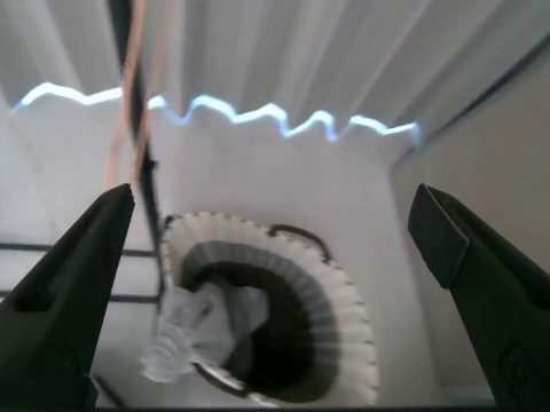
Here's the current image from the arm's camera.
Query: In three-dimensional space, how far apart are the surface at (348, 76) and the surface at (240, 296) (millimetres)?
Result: Around 791 millimetres.
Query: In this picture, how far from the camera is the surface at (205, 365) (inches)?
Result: I'd estimate 24.5 inches.
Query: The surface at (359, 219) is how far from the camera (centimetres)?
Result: Close to 139.1 centimetres.
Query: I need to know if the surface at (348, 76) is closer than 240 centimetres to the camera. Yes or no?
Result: Yes.
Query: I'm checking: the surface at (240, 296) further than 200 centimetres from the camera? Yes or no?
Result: No.
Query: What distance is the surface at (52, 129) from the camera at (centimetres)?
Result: About 123.4 centimetres from the camera.
